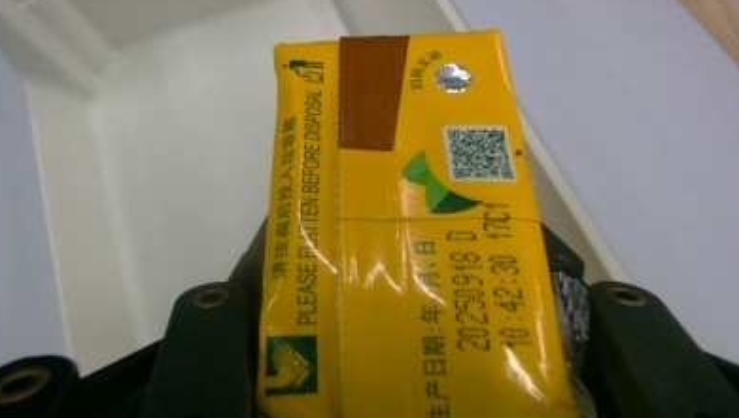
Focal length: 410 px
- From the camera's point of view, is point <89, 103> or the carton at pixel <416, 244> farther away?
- point <89, 103>
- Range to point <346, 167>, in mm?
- around 76 mm
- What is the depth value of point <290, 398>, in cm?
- around 6.3 cm
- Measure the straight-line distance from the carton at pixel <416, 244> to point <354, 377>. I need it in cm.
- around 2.4 cm
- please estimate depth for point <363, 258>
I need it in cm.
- around 7.0 cm
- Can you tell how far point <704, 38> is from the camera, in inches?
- around 10.4 in
